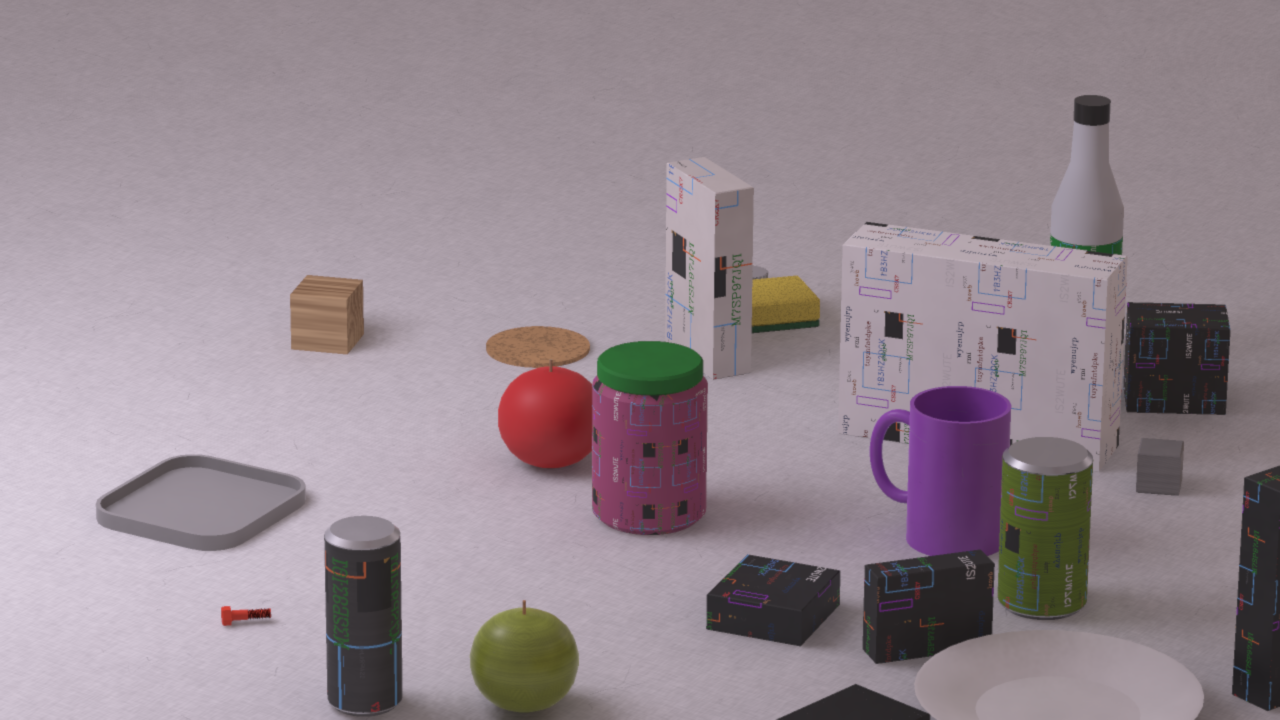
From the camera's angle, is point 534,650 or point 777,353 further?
point 777,353

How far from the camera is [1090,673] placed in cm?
334.4

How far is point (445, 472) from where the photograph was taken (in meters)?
3.70

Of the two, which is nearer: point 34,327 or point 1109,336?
point 1109,336

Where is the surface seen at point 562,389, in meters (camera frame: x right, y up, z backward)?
(-0.061, -0.023, -3.674)

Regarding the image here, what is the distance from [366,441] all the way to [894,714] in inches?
27.43

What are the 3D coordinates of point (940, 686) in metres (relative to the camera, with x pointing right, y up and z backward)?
(0.212, -0.230, -3.303)

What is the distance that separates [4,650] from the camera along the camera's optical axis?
3.38 m

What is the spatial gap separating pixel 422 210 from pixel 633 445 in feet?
2.55

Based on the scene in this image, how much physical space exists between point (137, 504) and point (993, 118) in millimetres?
1219

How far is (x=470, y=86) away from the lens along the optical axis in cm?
462.3

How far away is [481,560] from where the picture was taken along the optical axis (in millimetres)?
3540

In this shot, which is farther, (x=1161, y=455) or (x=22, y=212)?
(x=22, y=212)

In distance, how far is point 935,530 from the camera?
3.54 metres

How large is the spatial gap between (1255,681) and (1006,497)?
24.2cm

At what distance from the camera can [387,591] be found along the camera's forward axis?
3.25 meters

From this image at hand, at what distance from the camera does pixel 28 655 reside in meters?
3.38
